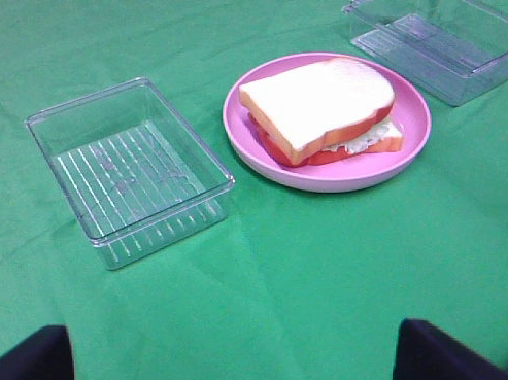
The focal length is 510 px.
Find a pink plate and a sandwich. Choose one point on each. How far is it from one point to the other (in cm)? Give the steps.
Pink plate: pixel (363, 170), depth: about 50.3 cm
Sandwich: pixel (319, 112), depth: about 49.9 cm
Difference in the image plane: about 7.1 cm
Depth difference = 50.3 - 49.9 = 0.4 cm
Straight-line distance = sqrt(difference in the image plane^2 + depth difference^2) = sqrt(7.1^2 + 0.4^2) = 7.1 cm
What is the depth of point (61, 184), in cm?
44.5
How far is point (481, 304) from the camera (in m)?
0.410
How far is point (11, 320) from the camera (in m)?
0.411
